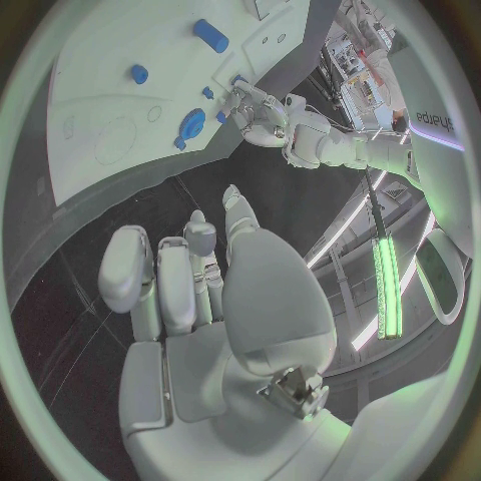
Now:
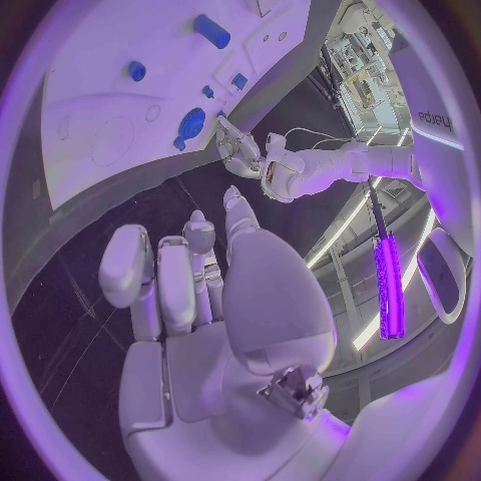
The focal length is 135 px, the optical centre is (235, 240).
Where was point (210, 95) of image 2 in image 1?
[210, 96]
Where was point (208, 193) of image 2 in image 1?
[209, 193]
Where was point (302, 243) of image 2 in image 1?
[301, 242]
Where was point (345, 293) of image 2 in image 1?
[344, 293]
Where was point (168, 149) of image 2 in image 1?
[169, 149]
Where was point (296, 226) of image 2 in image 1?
[295, 226]
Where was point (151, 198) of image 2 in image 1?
[152, 197]
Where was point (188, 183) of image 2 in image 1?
[189, 182]
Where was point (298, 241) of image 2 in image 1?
[297, 240]
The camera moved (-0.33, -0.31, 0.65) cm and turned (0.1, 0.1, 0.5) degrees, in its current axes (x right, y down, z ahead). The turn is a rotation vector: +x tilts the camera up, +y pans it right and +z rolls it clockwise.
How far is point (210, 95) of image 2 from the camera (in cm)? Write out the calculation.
Same point in image 1: (210, 96)
Lens distortion: too large to triangulate
Estimated depth ≈ 17.9 cm
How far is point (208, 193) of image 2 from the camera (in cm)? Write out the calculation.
Same point in image 1: (209, 193)
Lens distortion: too large to triangulate
Estimated depth ≈ 89.2 cm
